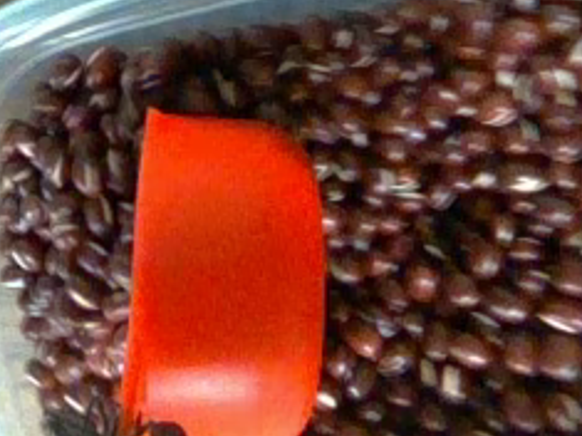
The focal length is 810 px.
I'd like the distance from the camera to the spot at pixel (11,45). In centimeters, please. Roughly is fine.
14 cm or so.
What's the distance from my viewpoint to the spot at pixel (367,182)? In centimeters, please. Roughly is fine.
14 cm or so.
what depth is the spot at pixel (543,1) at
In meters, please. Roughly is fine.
Roughly 0.13 m from the viewpoint.
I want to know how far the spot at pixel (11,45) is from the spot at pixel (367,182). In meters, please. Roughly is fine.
Looks like 0.07 m.
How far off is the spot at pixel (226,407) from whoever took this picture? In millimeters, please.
I'd estimate 111 mm.
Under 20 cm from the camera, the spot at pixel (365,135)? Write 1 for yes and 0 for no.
1
